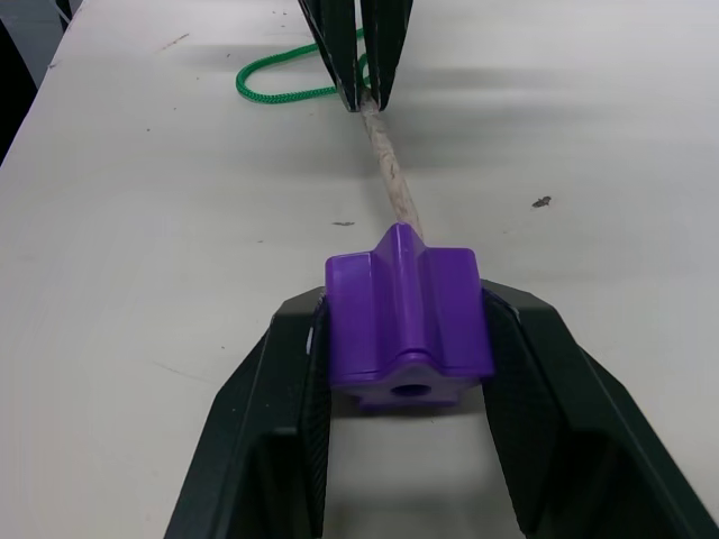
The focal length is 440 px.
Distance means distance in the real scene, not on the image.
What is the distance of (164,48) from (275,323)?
13.9 centimetres

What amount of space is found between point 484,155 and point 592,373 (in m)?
0.09

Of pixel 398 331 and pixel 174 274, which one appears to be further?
pixel 174 274

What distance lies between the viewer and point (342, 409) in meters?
0.09

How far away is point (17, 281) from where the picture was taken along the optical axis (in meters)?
0.10

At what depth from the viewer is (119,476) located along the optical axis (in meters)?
0.08

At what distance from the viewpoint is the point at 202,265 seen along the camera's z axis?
11.0 cm

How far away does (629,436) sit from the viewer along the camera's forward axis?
0.189 ft

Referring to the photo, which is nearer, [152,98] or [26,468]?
[26,468]

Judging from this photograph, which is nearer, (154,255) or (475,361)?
(475,361)

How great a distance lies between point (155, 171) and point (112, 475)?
81 mm

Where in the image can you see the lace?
(281, 98)

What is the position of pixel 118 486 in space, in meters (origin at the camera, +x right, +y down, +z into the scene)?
(-0.045, 0.042, 0.082)

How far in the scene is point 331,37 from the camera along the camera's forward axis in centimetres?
10.0

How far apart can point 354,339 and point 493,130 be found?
9.9 centimetres

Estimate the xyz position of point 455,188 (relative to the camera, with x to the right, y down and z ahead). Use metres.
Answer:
(0.028, -0.023, 0.130)

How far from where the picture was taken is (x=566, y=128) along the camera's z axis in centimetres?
15.1

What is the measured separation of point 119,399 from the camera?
9.1 centimetres
